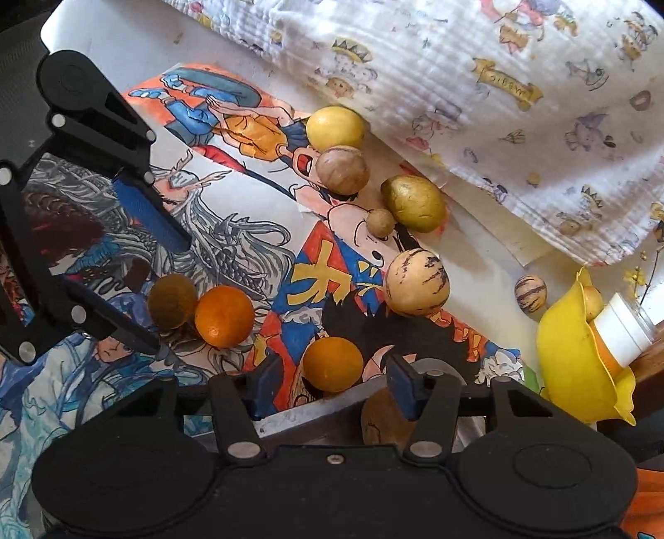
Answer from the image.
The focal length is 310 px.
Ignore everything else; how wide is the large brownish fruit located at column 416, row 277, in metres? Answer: 0.050 m
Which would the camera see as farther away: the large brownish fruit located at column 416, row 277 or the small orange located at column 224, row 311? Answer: the large brownish fruit
